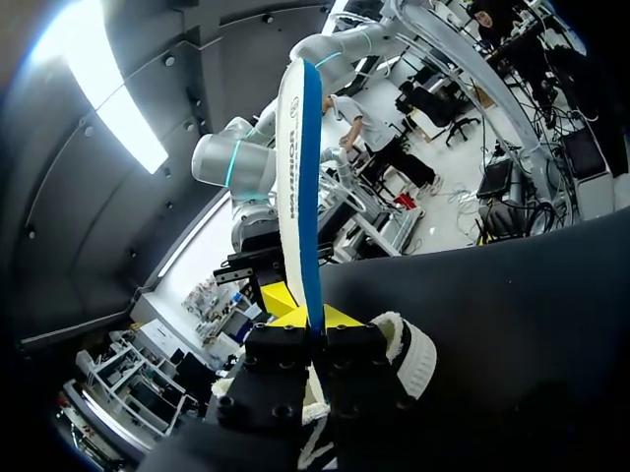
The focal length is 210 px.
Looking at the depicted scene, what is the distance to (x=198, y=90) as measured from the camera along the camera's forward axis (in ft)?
6.683

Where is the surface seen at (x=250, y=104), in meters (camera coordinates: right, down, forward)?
(-1.218, -2.330, 3.171)

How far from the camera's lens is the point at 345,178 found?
1912 mm

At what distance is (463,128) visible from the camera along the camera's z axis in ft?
7.500

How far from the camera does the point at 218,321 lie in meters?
3.679

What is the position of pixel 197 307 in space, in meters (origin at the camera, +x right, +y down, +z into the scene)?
(-2.566, 1.631, 3.727)

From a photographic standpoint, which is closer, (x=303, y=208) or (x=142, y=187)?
(x=303, y=208)

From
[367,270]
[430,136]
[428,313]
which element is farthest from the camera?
[430,136]

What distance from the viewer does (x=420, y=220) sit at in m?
1.885

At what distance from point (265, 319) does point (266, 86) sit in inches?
147.29

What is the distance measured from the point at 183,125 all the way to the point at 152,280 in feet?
10.939

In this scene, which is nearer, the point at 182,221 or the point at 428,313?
the point at 428,313

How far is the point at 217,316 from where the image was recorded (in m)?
3.777

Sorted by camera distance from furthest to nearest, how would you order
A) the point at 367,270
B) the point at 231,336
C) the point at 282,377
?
1. the point at 231,336
2. the point at 367,270
3. the point at 282,377

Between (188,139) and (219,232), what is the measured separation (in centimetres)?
206.0

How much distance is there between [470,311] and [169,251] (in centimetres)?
472.6

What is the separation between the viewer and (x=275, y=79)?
3.079 m

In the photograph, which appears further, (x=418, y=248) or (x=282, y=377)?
(x=418, y=248)

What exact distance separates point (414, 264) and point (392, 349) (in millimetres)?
163

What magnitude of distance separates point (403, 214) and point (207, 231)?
3862mm

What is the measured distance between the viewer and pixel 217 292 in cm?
389.8

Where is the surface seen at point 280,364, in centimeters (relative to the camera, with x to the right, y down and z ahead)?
(-1.4, 5.0, 6.6)

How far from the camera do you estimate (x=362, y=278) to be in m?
0.366
